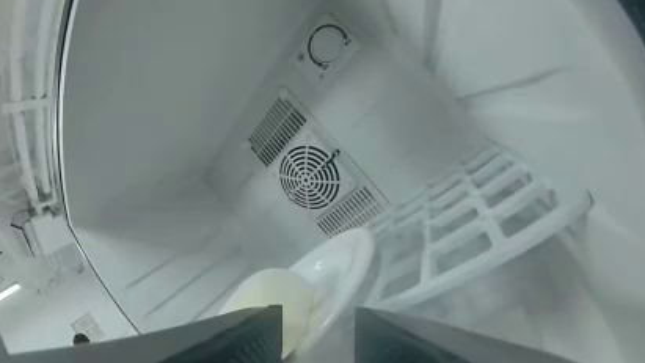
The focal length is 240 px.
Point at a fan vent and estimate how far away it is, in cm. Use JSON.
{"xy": [360, 209], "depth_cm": 27.8}
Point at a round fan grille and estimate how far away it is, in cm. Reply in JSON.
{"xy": [311, 176], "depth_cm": 28.2}
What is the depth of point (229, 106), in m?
0.273
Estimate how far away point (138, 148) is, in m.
0.215
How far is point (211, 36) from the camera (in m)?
0.170
